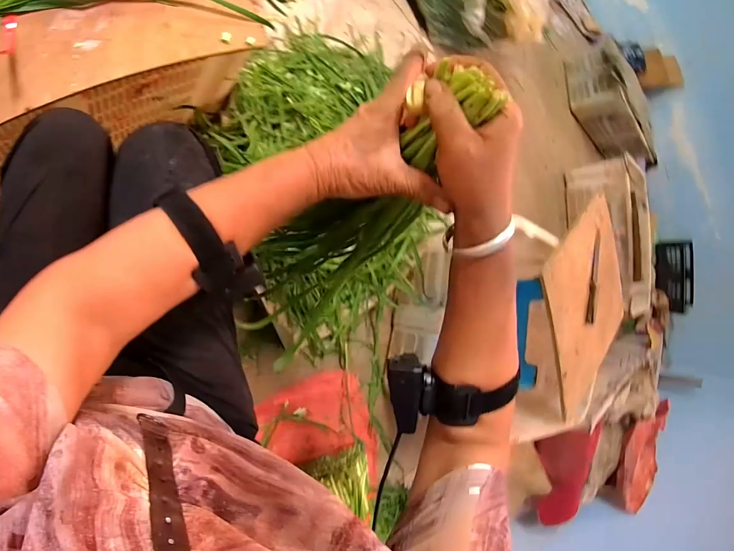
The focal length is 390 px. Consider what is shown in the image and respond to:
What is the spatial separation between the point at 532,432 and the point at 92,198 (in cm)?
101.6

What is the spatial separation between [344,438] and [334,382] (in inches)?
6.32

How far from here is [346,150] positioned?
273 millimetres

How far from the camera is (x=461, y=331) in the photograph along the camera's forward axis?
0.965 ft

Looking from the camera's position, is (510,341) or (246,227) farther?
(510,341)

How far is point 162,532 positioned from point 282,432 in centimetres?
75.4

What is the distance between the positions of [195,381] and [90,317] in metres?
0.188

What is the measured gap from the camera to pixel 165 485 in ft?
0.540

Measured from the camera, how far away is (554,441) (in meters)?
1.294

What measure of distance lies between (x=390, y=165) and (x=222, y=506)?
0.835ft

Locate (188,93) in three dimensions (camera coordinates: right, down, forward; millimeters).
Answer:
(-270, -300, 521)

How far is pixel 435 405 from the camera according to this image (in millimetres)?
319

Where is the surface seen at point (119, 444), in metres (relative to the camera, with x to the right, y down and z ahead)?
(-0.131, 0.096, 0.164)

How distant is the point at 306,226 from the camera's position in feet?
1.429

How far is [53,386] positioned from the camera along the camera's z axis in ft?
0.449

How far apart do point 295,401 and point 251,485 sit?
69.0cm

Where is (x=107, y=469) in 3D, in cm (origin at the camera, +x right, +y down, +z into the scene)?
(-12.4, 10.1, 14.3)

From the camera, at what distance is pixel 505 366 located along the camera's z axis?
0.962 ft

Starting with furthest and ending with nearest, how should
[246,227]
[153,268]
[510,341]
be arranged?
[510,341]
[246,227]
[153,268]

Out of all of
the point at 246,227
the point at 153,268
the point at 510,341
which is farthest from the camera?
the point at 510,341

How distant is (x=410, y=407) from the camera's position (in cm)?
32.6
